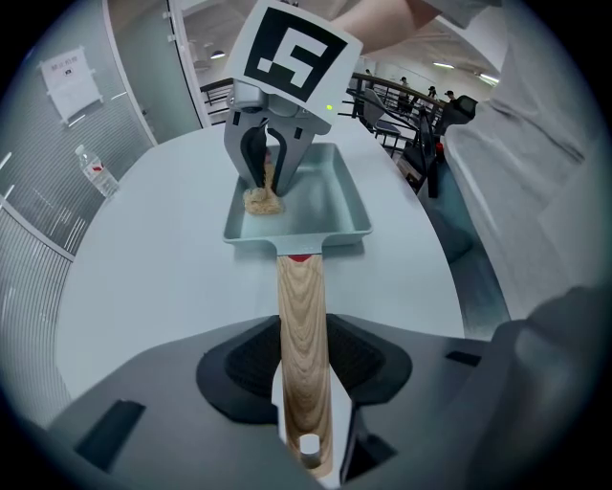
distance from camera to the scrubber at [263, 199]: 18.1 cm.
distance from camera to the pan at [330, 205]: 20.5 cm.
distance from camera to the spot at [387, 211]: 20.6 cm.
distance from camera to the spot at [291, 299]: 11.9 cm.
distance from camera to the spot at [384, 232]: 18.8 cm.
